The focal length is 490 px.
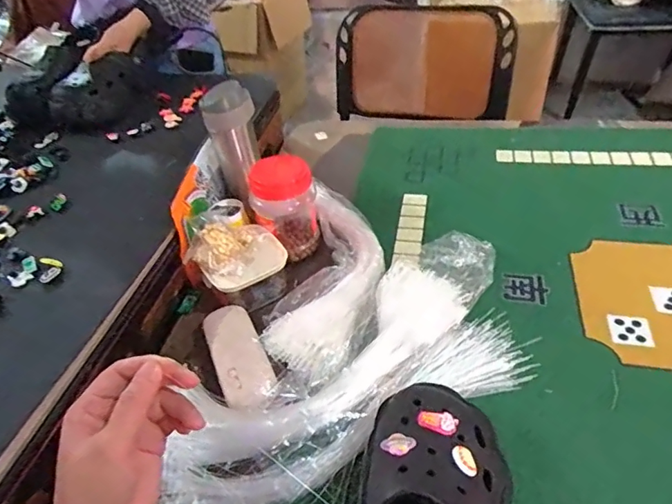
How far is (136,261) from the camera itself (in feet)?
2.020

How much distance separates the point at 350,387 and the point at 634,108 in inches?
93.01

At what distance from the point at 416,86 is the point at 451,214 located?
172.3cm

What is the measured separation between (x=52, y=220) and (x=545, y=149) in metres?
0.811

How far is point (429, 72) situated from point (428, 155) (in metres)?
1.286

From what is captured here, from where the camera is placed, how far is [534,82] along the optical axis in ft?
5.999

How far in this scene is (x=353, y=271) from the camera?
67.6cm

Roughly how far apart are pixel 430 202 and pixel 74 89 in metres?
0.638

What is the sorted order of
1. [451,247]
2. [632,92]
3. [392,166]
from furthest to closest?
1. [632,92]
2. [392,166]
3. [451,247]

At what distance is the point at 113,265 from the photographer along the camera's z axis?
1.971 feet

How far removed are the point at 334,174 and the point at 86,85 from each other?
47.6cm

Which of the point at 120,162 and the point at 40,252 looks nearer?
the point at 40,252

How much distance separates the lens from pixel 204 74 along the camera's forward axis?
3.610ft

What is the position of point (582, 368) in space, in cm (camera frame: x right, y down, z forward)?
(27.5, 13.2, 56.2)

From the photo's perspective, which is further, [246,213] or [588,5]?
[588,5]

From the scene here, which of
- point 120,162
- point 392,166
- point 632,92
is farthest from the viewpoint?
point 632,92

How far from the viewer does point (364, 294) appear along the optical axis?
0.642 m

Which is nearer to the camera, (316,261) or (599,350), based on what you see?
(599,350)

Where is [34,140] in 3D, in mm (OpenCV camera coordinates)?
(-531, -196, 847)

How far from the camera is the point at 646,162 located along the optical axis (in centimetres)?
86.2

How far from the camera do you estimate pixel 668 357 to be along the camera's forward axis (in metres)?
0.570

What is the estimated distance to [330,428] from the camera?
48.7 cm

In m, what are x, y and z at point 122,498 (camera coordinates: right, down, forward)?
(-0.135, 0.156, 0.296)
